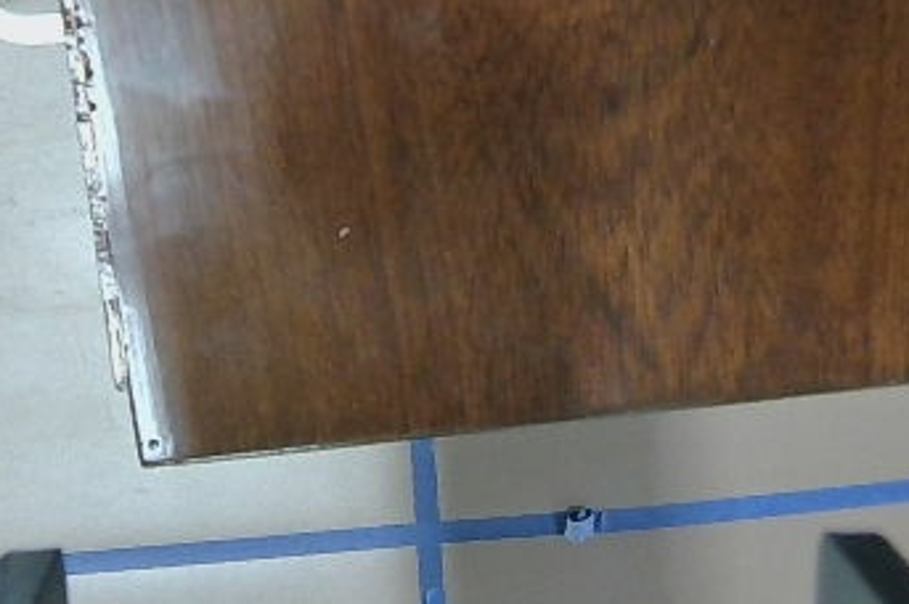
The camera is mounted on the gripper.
| the white handle ahead of fingertips along the gripper's pointing direction | 15.6 cm. |
| the white handle left/right of gripper | Left. |
